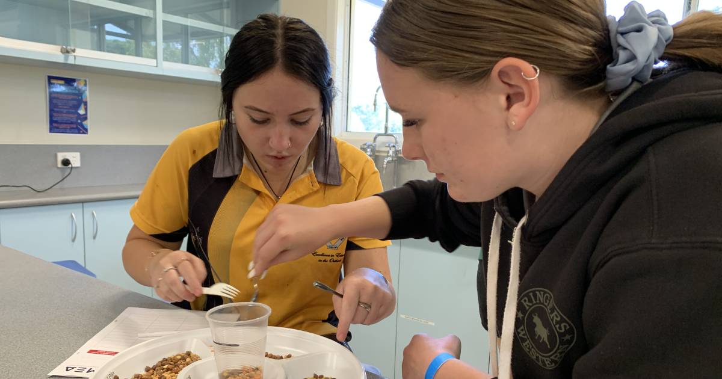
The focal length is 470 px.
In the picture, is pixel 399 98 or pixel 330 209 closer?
pixel 399 98

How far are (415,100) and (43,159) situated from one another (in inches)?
110

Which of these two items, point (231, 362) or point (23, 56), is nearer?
point (231, 362)

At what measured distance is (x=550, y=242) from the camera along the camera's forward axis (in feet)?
2.03

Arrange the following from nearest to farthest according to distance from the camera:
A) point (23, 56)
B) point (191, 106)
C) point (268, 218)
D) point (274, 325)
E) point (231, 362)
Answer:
point (231, 362), point (268, 218), point (274, 325), point (23, 56), point (191, 106)

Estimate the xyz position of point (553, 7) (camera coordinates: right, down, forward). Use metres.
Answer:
(0.23, -0.22, 0.57)

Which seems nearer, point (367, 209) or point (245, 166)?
point (367, 209)

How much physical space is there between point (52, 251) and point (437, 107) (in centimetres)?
239

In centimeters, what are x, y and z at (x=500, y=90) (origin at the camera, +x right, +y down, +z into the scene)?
(18, -13, 59)

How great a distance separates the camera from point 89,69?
2729 millimetres

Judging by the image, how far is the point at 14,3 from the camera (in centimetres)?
235

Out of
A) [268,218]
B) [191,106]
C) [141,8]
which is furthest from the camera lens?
[191,106]

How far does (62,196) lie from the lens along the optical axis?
241 cm

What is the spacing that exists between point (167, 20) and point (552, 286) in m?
2.94

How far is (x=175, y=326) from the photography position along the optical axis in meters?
1.00

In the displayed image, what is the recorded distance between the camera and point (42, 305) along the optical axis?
1.07 m

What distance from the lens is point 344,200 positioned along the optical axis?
1.32m

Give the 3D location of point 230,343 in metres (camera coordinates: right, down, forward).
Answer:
(-0.20, 0.24, 0.73)

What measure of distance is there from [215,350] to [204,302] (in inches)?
22.8

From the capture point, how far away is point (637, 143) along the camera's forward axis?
510mm

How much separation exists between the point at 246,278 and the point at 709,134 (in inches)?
41.8

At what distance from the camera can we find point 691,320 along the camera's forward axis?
41 centimetres

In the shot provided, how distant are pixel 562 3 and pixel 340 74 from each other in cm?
300
